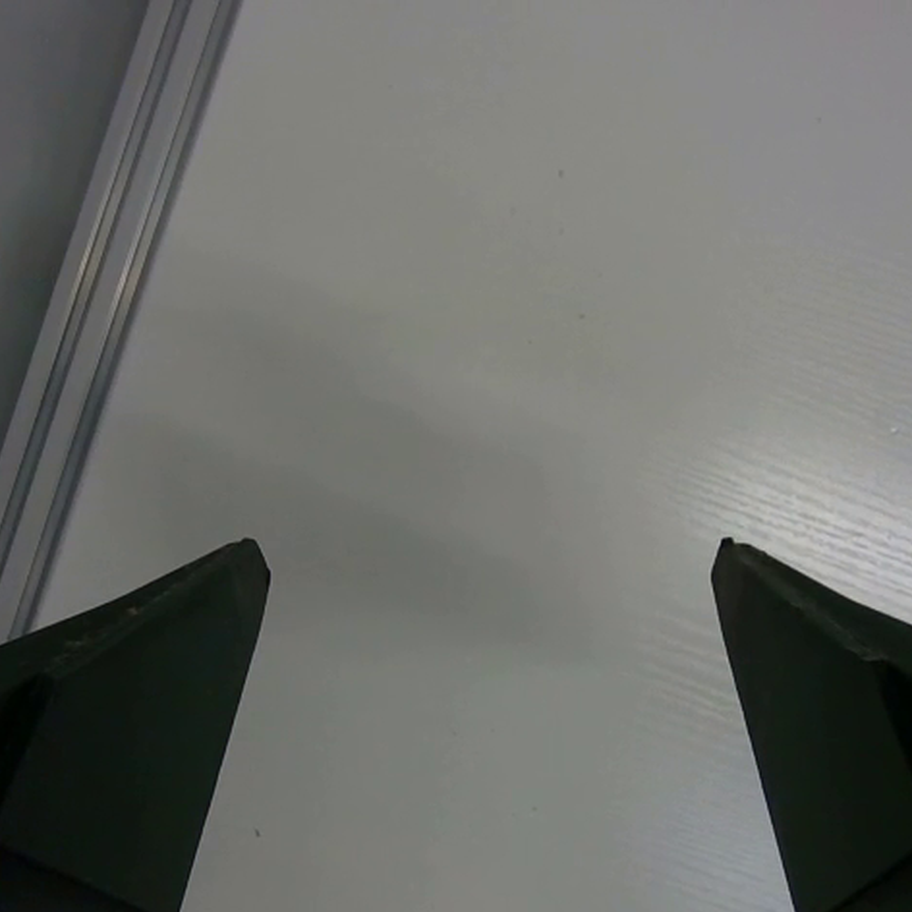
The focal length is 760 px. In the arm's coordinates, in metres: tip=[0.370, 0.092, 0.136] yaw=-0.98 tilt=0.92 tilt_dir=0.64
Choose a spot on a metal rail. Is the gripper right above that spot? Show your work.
Metal rail: at (89, 329)
Spot straight below the gripper: (521, 533)
Offset right in the picture ~ -0.172 m
Offset up in the picture ~ 0.081 m
Picture right, in the arm's axes = (cos(yaw), sin(yaw)) = (cos(-0.98), sin(-0.98)) = (0.557, -0.830)
Picture up, in the arm's axes = (-sin(yaw), cos(yaw)) = (0.830, 0.557)
Move = offset right * picture right + offset up * picture up = -0.172 * (0.557, -0.830) + 0.081 * (0.830, 0.557) = (-0.029, 0.188) m
Goal = tip + move = (0.370, 0.092) + (-0.029, 0.188) = (0.341, 0.280) m
Length of the move = sqrt((-0.029)**2 + 0.188**2) = 0.190 m
Lined up (within 0.02 m)? 0.190 >= 0.02, so no
